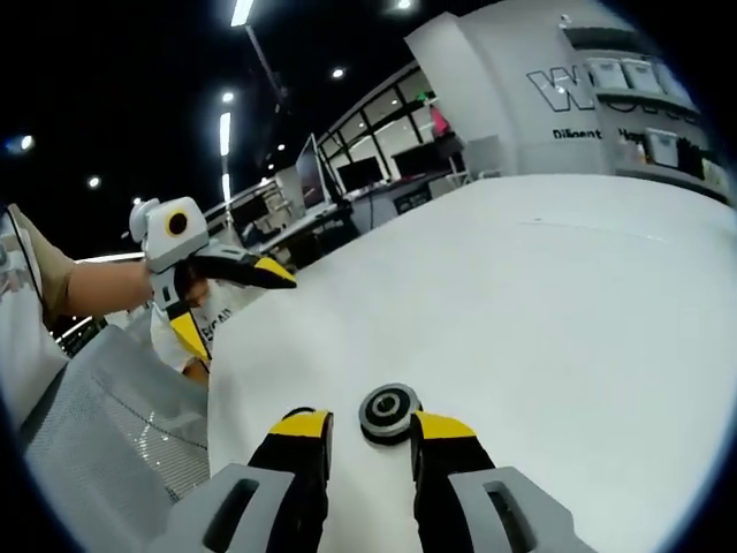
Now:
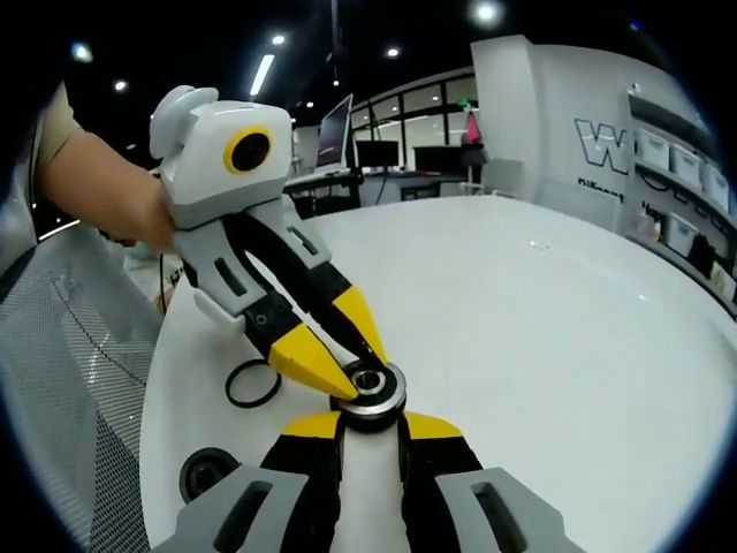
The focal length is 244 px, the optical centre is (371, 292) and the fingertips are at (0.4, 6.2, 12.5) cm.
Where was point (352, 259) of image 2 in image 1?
[359, 292]
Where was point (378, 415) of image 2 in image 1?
[396, 432]
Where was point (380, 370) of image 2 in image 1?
[395, 393]
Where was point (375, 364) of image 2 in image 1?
[391, 388]
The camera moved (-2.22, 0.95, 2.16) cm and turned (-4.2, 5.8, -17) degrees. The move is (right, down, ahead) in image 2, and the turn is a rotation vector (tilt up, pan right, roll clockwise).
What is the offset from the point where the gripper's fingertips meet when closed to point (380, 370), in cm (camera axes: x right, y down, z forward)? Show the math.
Match in image 1: (395, 393)
Lens distortion: small
With the camera's turn undone = (395, 393) rotated by (4.2, -5.8, 17) degrees = (343, 372)
Shift in x = 343 - 380 = -37 px
Pixels from centre = 343 - 371 = -28 px
Depth = (focal length * move right - pixels from centre * move ahead) / shift = (244 * (-2.22) - (-28) * 2.16) / (-37) = (-541.68 - (-60.48)) / (-37) = -481.2 / (-37) = 13.0 cm
Right of the camera = (x - centre x) * depth / focal length = (380 - 371) * 13.0 / 244 = 0.5 cm
Down from the camera = (y - centre y) * depth / focal length = (370 - 292) * 13.0 / 244 = 4.2 cm
Offset = (right, down, depth) - fingertips = (0.5, 4.2, 13.0) - (0.4, 6.2, 12.5) = (0.1, -2.0, 0.5) cm
Between the fingers? no
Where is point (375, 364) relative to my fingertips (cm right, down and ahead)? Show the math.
Match in image 1: (391, 388)
Lens distortion: small
With the camera's turn undone = (391, 388) rotated by (4.2, -5.8, 17) degrees = (341, 366)
Shift in x = 341 - 375 = -34 px
Pixels from centre = 341 - 371 = -30 px
Depth = (focal length * move right - pixels from centre * move ahead) / shift = (244 * (-2.22) - (-30) * 2.16) / (-34) = (-541.68 - (-64.8)) / (-34) = -476.88 / (-34) = 14.0 cm
Right of the camera: about 0.3 cm
Down from the camera: about 4.3 cm
Offset = (right, down, depth) - fingertips = (0.3, 4.3, 14.0) - (0.4, 6.2, 12.5) = (-0.1, -1.9, 1.5) cm
Between the fingers? no
